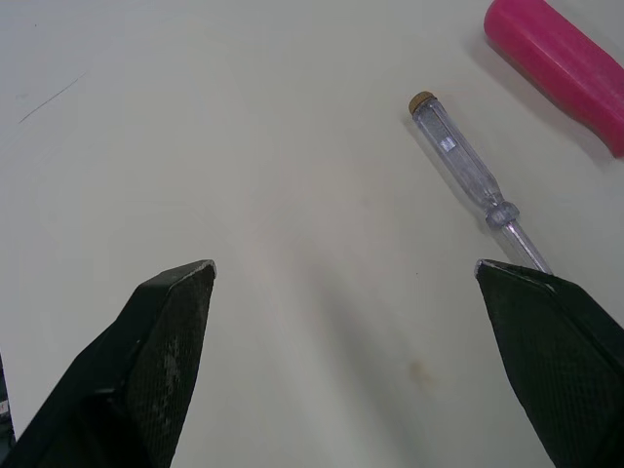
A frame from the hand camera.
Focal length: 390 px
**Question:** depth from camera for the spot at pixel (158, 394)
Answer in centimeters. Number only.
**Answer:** 6.4

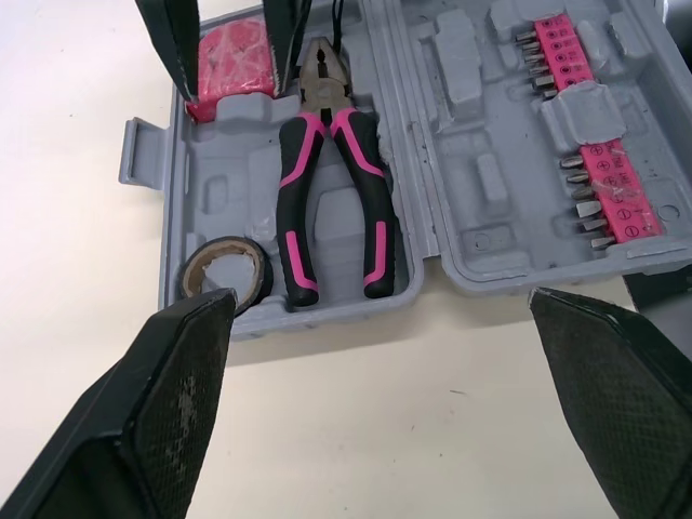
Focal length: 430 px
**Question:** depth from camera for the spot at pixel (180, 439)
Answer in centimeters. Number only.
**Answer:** 6.8

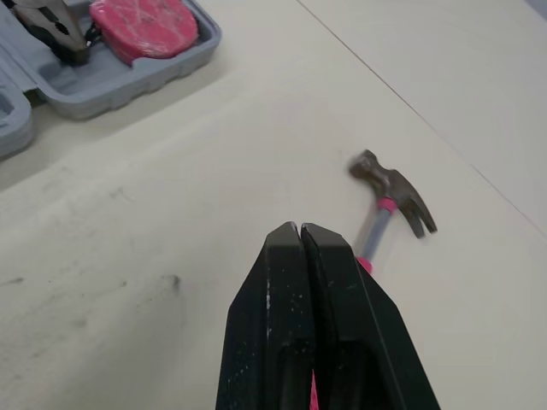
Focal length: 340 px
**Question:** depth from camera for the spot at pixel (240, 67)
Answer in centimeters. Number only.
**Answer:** 24.0

